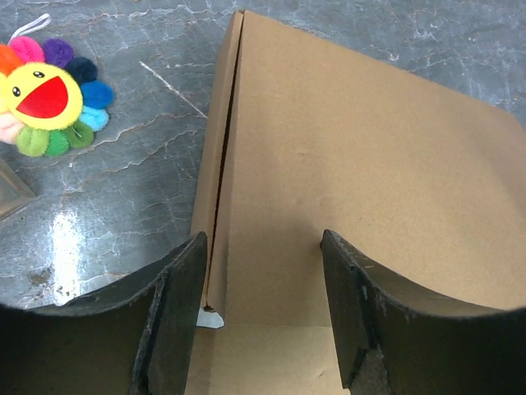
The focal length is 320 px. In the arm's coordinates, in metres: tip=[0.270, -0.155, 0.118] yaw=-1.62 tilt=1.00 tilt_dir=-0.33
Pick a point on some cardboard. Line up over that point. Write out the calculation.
Cardboard: pixel (329, 137)
Where the gripper would land: (264, 238)
Gap right in the picture ≈ 0.044 m
Gap up in the picture ≈ 0.053 m
Picture right, in the arm's axes = (cos(yaw), sin(yaw)) = (cos(-1.62), sin(-1.62)) = (-0.049, -0.999)
Picture up, in the arm's axes = (-sin(yaw), cos(yaw)) = (0.999, -0.049)
Move = gap right * picture right + gap up * picture up = 0.044 * (-0.049, -0.999) + 0.053 * (0.999, -0.049) = (0.051, -0.047) m
Target = tip + move = (0.270, -0.155) + (0.051, -0.047) = (0.321, -0.202) m
Length of the move = sqrt(0.051^2 + (-0.047)^2) = 0.069 m
Lined up before the move (within 0.02 m)? 0.069 >= 0.02, so no
